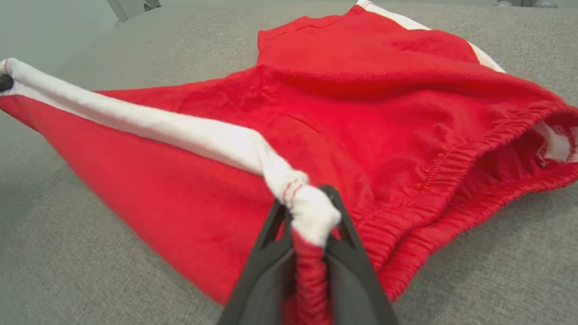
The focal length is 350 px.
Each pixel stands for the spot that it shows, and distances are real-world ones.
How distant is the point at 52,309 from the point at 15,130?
0.870 feet

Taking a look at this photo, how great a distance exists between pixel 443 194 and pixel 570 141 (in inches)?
3.00

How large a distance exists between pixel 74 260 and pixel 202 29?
1.056 ft

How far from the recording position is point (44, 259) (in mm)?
244

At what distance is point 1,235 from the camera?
0.910 feet

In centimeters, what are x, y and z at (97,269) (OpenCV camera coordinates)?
(-12.3, 6.9, 22.2)

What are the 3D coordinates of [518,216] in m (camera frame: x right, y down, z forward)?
(0.112, 0.027, 0.165)

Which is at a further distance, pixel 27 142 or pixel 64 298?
pixel 27 142

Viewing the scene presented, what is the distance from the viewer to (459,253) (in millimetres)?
163

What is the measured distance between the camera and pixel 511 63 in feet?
0.787

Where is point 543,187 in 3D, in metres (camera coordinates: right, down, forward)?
(0.114, 0.011, 0.151)

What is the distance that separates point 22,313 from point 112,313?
0.082m

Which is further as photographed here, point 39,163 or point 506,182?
point 39,163

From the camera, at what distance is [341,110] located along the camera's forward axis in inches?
8.16

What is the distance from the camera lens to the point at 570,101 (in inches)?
7.92

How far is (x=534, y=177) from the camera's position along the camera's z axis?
15.7 cm

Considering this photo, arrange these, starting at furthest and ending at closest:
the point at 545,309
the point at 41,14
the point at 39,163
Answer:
1. the point at 41,14
2. the point at 39,163
3. the point at 545,309

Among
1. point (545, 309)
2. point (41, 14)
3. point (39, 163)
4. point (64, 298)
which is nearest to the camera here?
point (545, 309)

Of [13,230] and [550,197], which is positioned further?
[13,230]

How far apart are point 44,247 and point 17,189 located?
9.5 cm

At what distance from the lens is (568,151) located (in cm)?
16.0

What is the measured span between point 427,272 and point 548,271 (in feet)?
0.165

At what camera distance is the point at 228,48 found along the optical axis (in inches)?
15.17
